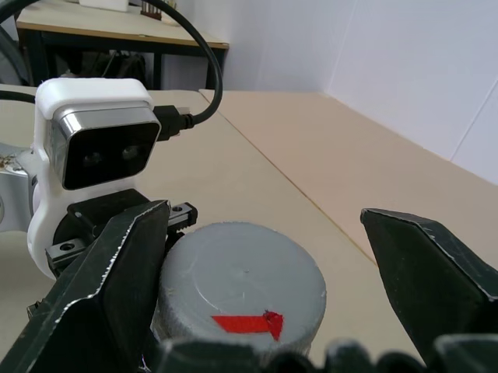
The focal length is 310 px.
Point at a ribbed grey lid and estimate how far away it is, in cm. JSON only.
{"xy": [245, 287], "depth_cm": 7.8}
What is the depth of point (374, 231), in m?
0.09
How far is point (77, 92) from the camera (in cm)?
12.1
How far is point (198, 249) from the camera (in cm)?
8.6
